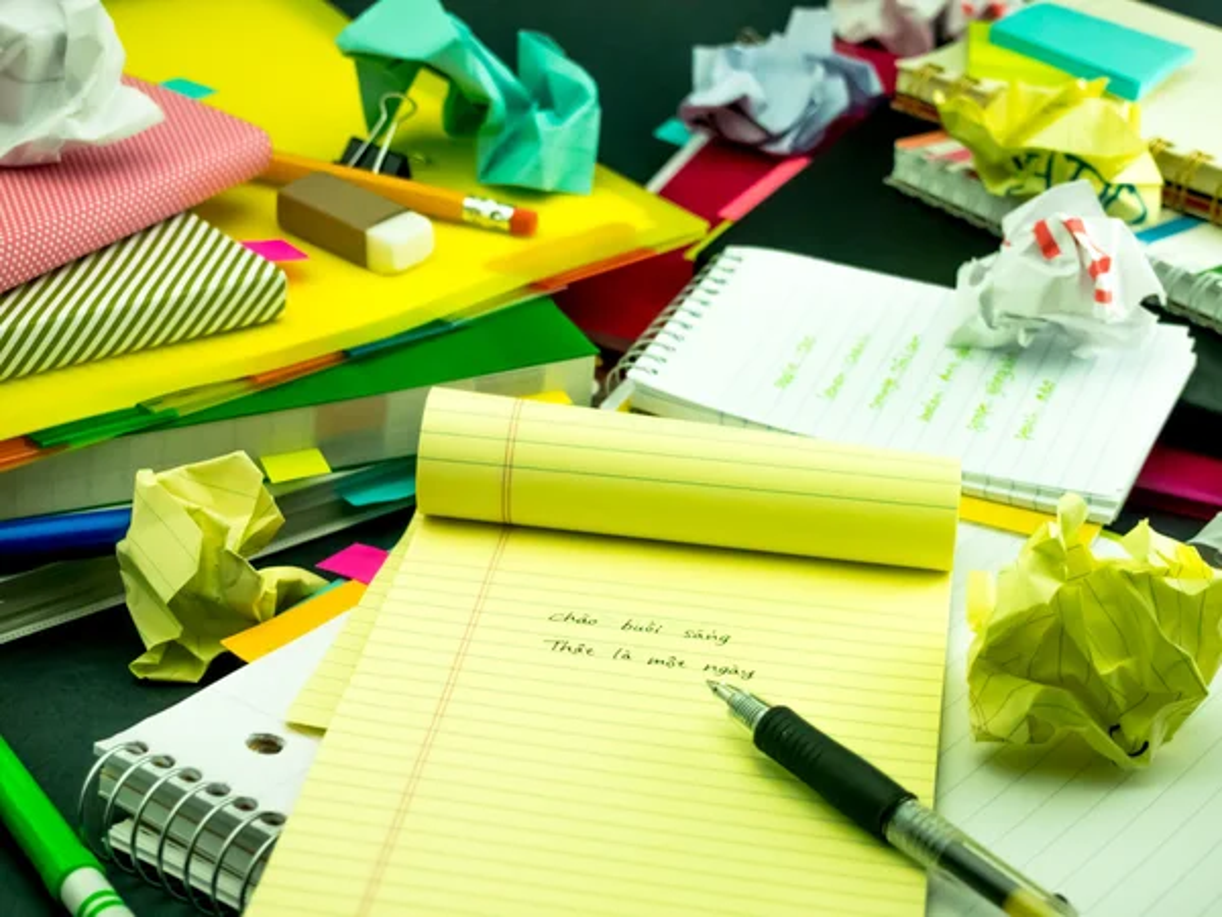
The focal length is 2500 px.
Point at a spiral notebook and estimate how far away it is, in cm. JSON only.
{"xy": [907, 378], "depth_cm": 66.8}
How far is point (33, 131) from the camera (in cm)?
64.7
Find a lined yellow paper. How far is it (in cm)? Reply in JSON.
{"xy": [609, 699], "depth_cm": 54.7}
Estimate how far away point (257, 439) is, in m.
0.635
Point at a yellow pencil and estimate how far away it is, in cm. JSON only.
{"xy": [412, 194], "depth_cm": 70.3}
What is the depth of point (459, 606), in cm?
56.6
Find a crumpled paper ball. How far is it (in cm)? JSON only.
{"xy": [1092, 640], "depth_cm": 53.9}
